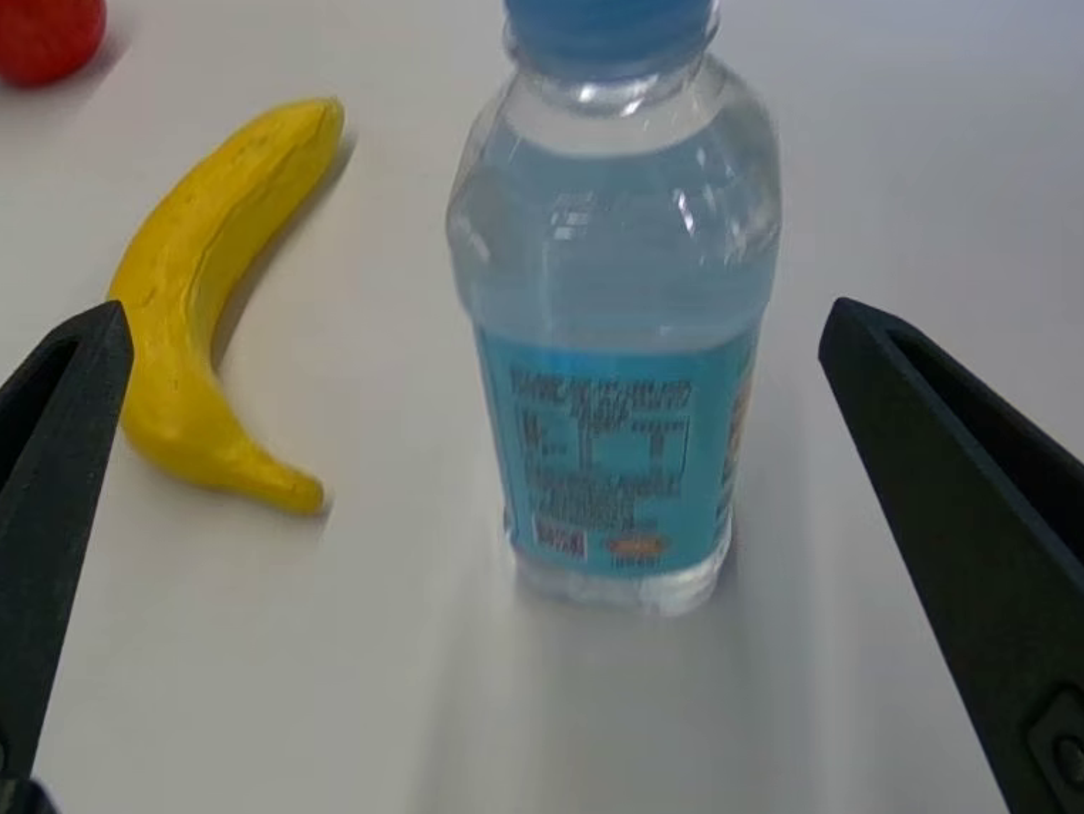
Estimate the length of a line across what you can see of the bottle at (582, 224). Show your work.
Real span ≈ 5.8 cm
Edges: (450, 203), (776, 256)
Apparent span = √((776 - 450)² + (256 - 203)²) = 330 px
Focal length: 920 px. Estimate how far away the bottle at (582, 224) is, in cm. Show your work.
Distance from the camera = focal length · real span / apparent span = 920 · 5.8 / 330 = 16.2 cm
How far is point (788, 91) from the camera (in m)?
0.38
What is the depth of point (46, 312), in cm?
37.0
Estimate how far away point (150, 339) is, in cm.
29.7
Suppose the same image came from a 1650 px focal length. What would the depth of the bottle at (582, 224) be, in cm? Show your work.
Distance from the camera = focal length · real span / apparent span = 1650 · 5.8 / 330 = 29.0 cm
